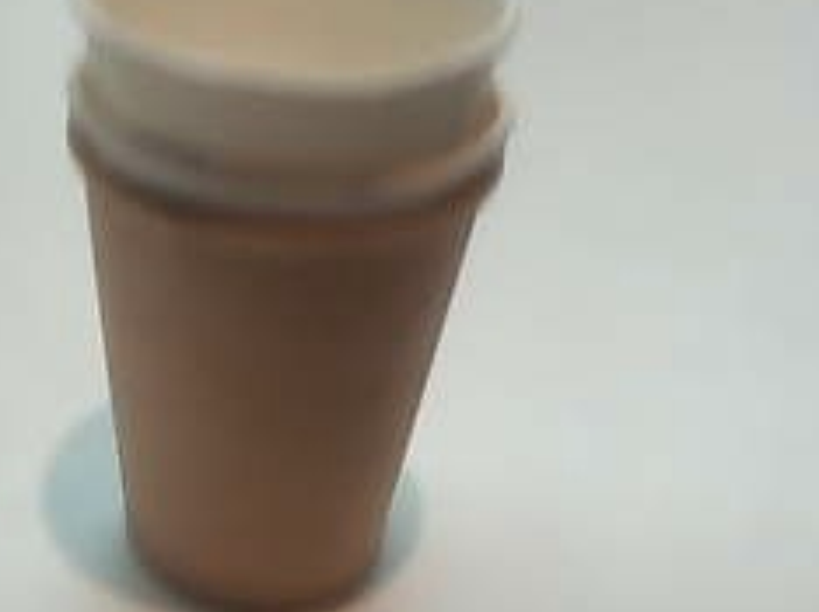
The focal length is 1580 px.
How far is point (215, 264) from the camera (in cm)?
25.3
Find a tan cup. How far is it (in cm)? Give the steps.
Position in the image: (274, 239)
Endpoints: (94, 251), (457, 272)
Span in the image = √((457 − 94)² + (272 − 251)²) = 364 px
Real span ≈ 6.2 cm
Depth = focal length × real span ÷ span in the image = 1580 × 6.2 ÷ 364 = 26.9 cm
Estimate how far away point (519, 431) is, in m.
0.363
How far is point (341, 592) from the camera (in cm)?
31.5
